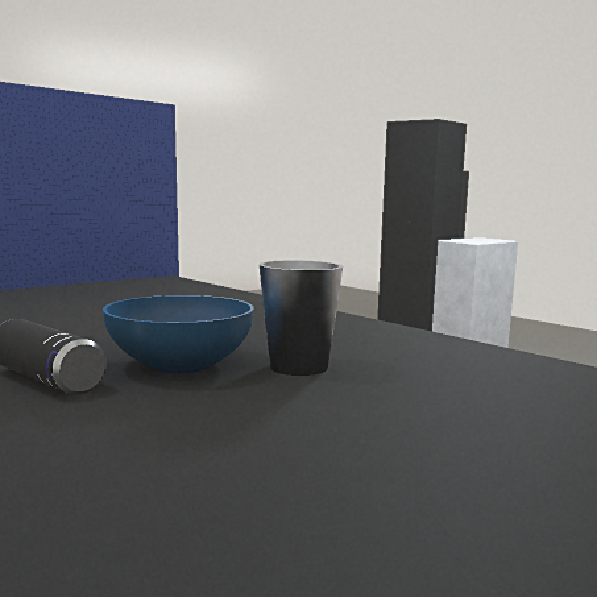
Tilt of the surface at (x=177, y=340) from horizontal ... 72°
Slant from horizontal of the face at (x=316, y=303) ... 83°
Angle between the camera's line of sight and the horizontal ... 10°
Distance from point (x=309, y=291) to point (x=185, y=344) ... 0.13 meters
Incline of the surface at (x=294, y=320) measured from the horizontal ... 83°
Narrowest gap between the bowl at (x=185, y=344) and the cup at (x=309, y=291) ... 0.01 meters
